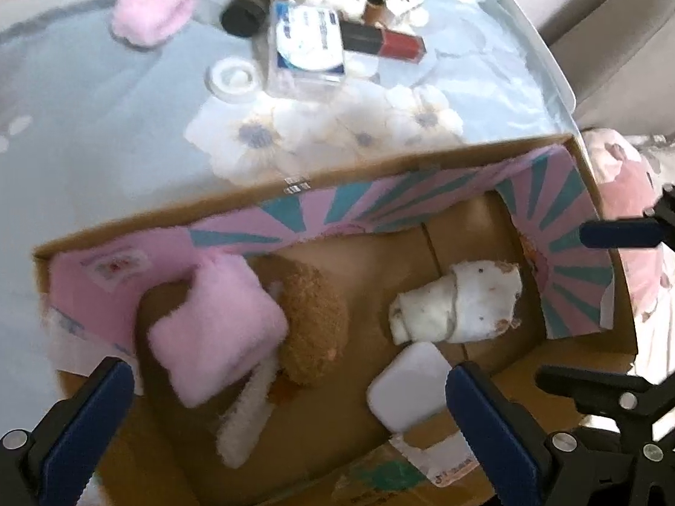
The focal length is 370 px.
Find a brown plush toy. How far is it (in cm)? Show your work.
Position in the image: (309, 322)
Edges: (311, 265), (316, 382)
Span in pixels = √((316 − 311)² + (382 − 265)²) = 117 px
Real span ≈ 7.2 cm
Distance = focal length × real span ÷ span in pixels = 370 × 7.2 ÷ 117 = 22.8 cm
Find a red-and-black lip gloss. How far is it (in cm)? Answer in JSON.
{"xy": [385, 41], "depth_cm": 27.1}
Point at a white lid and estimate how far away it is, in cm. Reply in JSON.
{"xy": [234, 80], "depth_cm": 25.0}
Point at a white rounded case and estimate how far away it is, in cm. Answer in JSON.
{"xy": [406, 385], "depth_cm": 23.9}
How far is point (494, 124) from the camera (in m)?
0.301
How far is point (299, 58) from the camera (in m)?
0.245
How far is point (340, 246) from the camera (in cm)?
24.6
